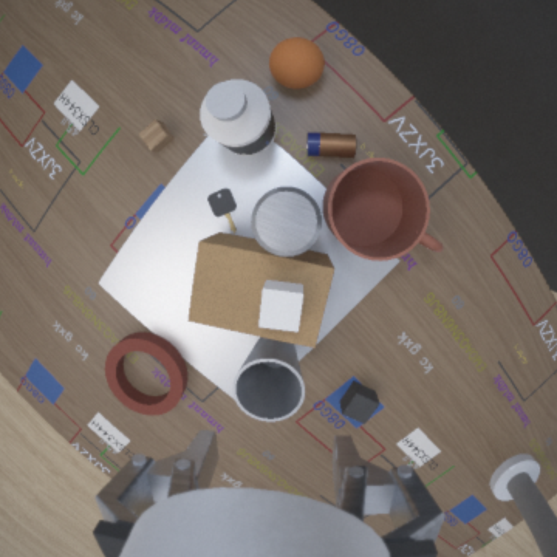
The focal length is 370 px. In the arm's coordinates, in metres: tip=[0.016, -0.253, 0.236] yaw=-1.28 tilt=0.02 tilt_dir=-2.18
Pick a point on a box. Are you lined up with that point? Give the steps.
Box: at (243, 279)
Where the gripper would land: (289, 306)
Error right in the picture ≈ -0.041 m
Error up in the picture ≈ 0.015 m
Picture right, in the arm's axes = (cos(yaw), sin(yaw)) = (cos(-1.28), sin(-1.28)) = (0.287, -0.958)
Picture up, in the arm's axes = (-sin(yaw), cos(yaw)) = (0.958, 0.287)
Move = error right × picture right + error up × picture up = -0.041 × (0.287, -0.958) + 0.015 × (0.958, 0.287) = (0.003, 0.044) m
Target = tip + move = (0.016, -0.253) + (0.003, 0.044) = (0.019, -0.209) m
Length of the move = √(0.003² + 0.044²) = 0.044 m
Lined up (within 0.02 m)? 0.044 ≥ 0.02, so no
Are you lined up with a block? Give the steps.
Block: at (280, 305)
Where the gripper would land: (289, 306)
Error right in the picture ≈ -0.007 m
Error up in the picture ≈ 0.001 m
Picture right, in the arm's axes = (cos(yaw), sin(yaw)) = (cos(-1.28), sin(-1.28)) = (0.287, -0.958)
Picture up, in the arm's axes = (-sin(yaw), cos(yaw)) = (0.958, 0.287)
Move = error right × picture right + error up × picture up = -0.007 × (0.287, -0.958) + 0.001 × (0.958, 0.287) = (-0.001, 0.007) m
Target = tip + move = (0.016, -0.253) + (-0.001, 0.007) = (0.015, -0.246) m
Length of the move = √((-0.001)² + 0.007²) = 0.007 m
Lined up (within 0.02 m)? 0.007 < 0.02, so yes
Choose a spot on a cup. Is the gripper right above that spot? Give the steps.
Cup: at (269, 381)
Where the gripper would land: (289, 306)
Error right in the picture ≈ -0.025 m
Error up in the picture ≈ -0.115 m
Picture right, in the arm's axes = (cos(yaw), sin(yaw)) = (cos(-1.28), sin(-1.28)) = (0.287, -0.958)
Picture up, in the arm's axes = (-sin(yaw), cos(yaw)) = (0.958, 0.287)
Move = error right × picture right + error up × picture up = -0.025 × (0.287, -0.958) + (-0.115) × (0.958, 0.287) = (-0.117, -0.009) m
Target = tip + move = (0.016, -0.253) + (-0.117, -0.009) = (-0.101, -0.262) m
Length of the move = √((-0.117)² + (-0.009)²) = 0.117 m
Lined up (within 0.02 m)? 0.117 ≥ 0.02, so no
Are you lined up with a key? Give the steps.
Key: at (223, 205)
Where the gripper would land: (289, 306)
Error right in the picture ≈ -0.075 m
Error up in the picture ≈ 0.081 m
Picture right, in the arm's axes = (cos(yaw), sin(yaw)) = (cos(-1.28), sin(-1.28)) = (0.287, -0.958)
Picture up, in the arm's axes = (-sin(yaw), cos(yaw)) = (0.958, 0.287)
Move = error right × picture right + error up × picture up = -0.075 × (0.287, -0.958) + 0.081 × (0.958, 0.287) = (0.056, 0.095) m
Target = tip + move = (0.016, -0.253) + (0.056, 0.095) = (0.072, -0.158) m
Length of the move = √(0.056² + 0.095²) = 0.110 m
Lined up (within 0.02 m)? 0.110 ≥ 0.02, so no
